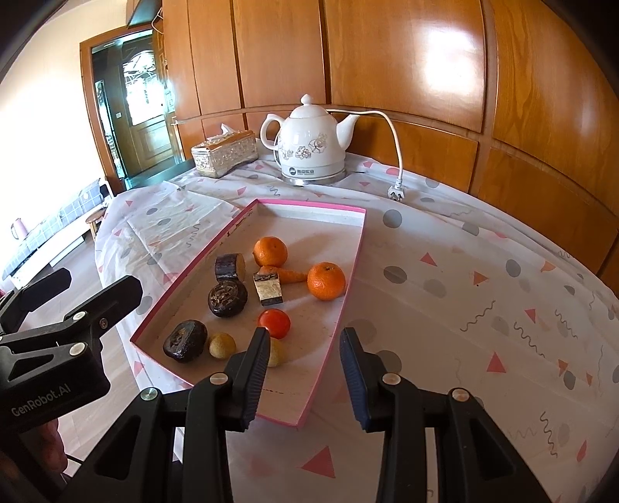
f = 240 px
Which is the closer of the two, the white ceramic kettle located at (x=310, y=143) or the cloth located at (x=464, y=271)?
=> the cloth
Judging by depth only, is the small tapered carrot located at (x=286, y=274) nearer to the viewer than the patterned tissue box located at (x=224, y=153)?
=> yes
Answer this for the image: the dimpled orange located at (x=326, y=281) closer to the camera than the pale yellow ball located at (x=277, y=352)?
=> no
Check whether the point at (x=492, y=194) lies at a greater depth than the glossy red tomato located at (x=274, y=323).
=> yes
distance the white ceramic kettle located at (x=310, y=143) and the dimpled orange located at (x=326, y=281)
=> 32.6 centimeters
